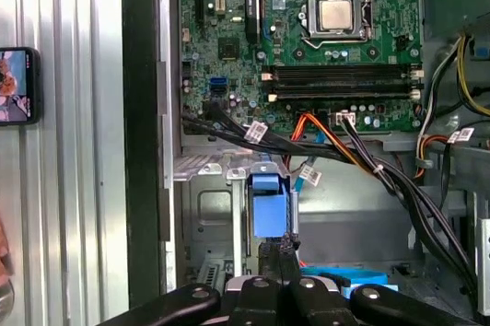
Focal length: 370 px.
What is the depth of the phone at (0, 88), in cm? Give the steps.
True span ≈ 7.8 cm
Edge pixels: (0, 48), (1, 125)
Span in the image = sqrt((1 - 0)^2 + (125 - 48)^2) = 77 px
Distance = focal length * true span / span in the image = 370 * 7.8 / 77 = 37.5 cm
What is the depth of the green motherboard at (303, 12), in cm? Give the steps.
True span ≈ 24.1 cm
Edge pixels: (181, 14), (417, 12)
Span in the image = sqrt((417 - 181)^2 + (14 - 12)^2) = 236 px
Distance = focal length * true span / span in the image = 370 * 24.1 / 236 = 37.8 cm
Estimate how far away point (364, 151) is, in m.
0.317
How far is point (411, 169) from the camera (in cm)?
38.3
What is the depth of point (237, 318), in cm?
9.2
